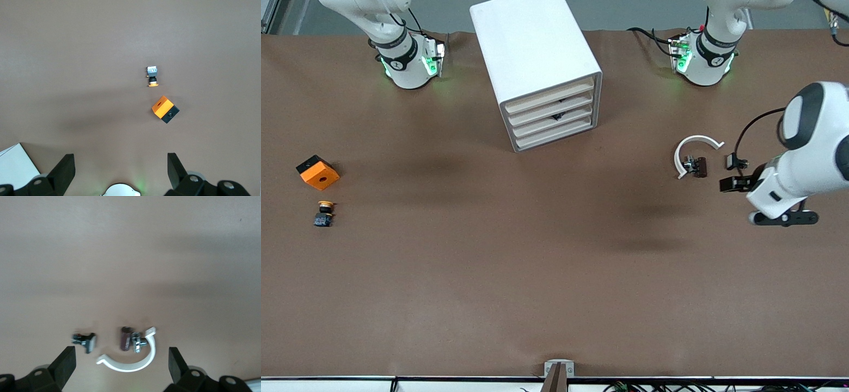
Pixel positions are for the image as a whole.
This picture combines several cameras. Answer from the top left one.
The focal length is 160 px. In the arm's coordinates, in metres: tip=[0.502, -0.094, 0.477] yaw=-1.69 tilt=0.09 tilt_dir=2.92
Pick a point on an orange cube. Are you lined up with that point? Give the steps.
Orange cube: pixel (164, 110)
Going straight down, the gripper lands at: (128, 89)
Offset right in the image ≈ 0.133 m
Offset up in the image ≈ -0.067 m
Image right, in the arm's axes = (cos(yaw), sin(yaw)) = (cos(-1.69), sin(-1.69)) = (-0.119, -0.993)
Image up, in the arm's axes = (-sin(yaw), cos(yaw)) = (0.993, -0.119)
Move = offset right × image right + offset up × image up = 0.133 × (-0.119, -0.993) + (-0.067) × (0.993, -0.119) = (-0.082, -0.124) m
New position = tip + move = (0.502, -0.094) + (-0.082, -0.124) = (0.420, -0.218) m
Length of the move = √((-0.082)² + (-0.124)²) = 0.149 m
Lined up (within 0.02 m)? 0.149 ≥ 0.02, so no
